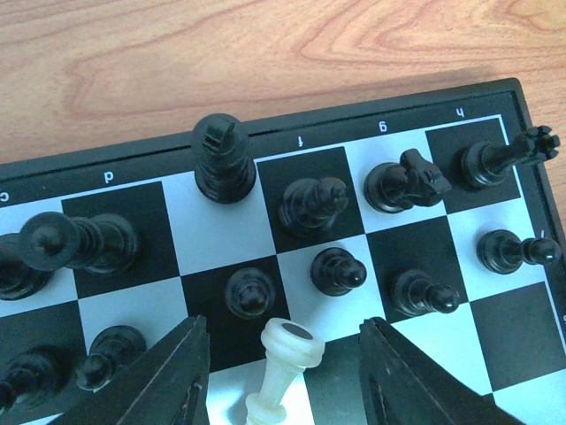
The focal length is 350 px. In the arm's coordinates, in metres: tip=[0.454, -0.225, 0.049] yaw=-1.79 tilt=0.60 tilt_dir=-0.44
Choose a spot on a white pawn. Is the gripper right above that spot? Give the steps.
White pawn: pixel (294, 350)
Spot straight below the gripper: (285, 340)
Offset right in the image ≈ 0.002 m
Offset up in the image ≈ -0.002 m
Image right, in the arm's axes = (cos(yaw), sin(yaw)) = (cos(-1.79), sin(-1.79)) = (-0.217, -0.976)
Image up, in the arm's axes = (-sin(yaw), cos(yaw)) = (0.976, -0.217)
Move = offset right × image right + offset up × image up = 0.002 × (-0.217, -0.976) + (-0.002) × (0.976, -0.217) = (-0.002, -0.002) m
New position = tip + move = (0.454, -0.225) + (-0.002, -0.002) = (0.452, -0.227) m
Length of the move = √((-0.002)² + (-0.002)²) = 0.003 m
Lined up (within 0.02 m)? 0.003 < 0.02, so yes
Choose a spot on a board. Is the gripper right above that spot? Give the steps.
Board: pixel (500, 343)
Spot straight below the gripper: (285, 340)
Offset right in the image ≈ 0.079 m
Offset up in the image ≈ -0.007 m
Image right, in the arm's axes = (cos(yaw), sin(yaw)) = (cos(-1.79), sin(-1.79)) = (-0.217, -0.976)
Image up, in the arm's axes = (-sin(yaw), cos(yaw)) = (0.976, -0.217)
Move = offset right × image right + offset up × image up = 0.079 × (-0.217, -0.976) + (-0.007) × (0.976, -0.217) = (-0.024, -0.076) m
New position = tip + move = (0.454, -0.225) + (-0.024, -0.076) = (0.430, -0.301) m
Length of the move = √((-0.024)² + (-0.076)²) = 0.080 m
Lined up (within 0.02 m)? 0.080 ≥ 0.02, so no
